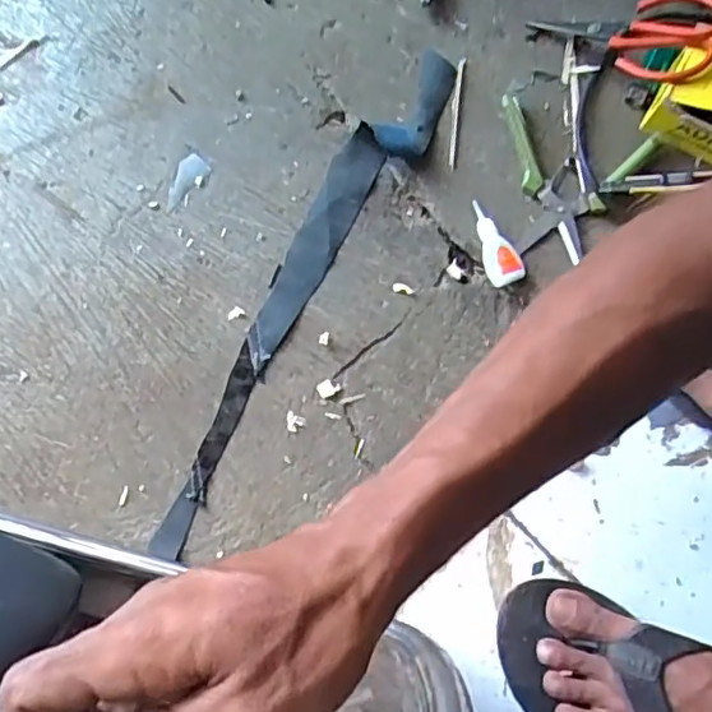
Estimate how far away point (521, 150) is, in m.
0.654
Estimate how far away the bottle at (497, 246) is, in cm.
64.0
